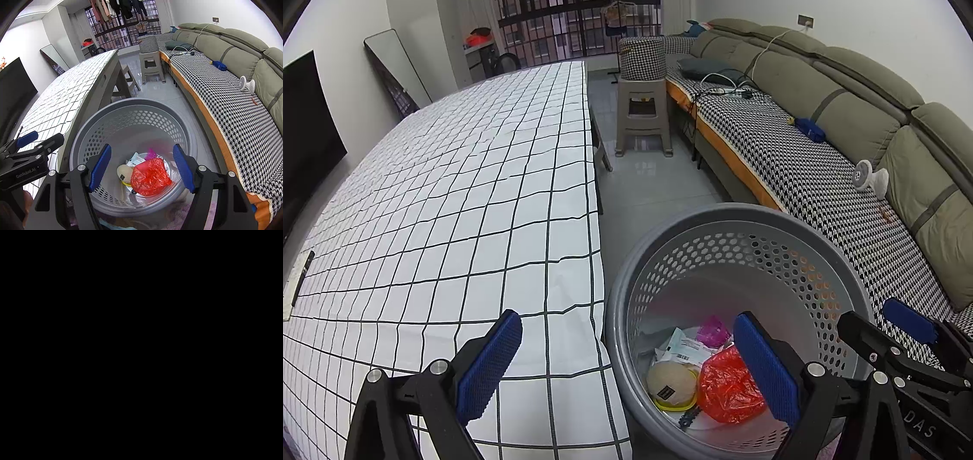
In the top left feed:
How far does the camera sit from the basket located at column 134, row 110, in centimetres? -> 29.5
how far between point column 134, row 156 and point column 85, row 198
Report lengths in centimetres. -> 39.6
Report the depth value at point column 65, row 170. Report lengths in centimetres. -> 17.3
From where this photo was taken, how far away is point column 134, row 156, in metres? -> 0.427
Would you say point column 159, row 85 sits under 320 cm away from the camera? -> yep
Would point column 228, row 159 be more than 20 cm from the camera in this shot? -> yep
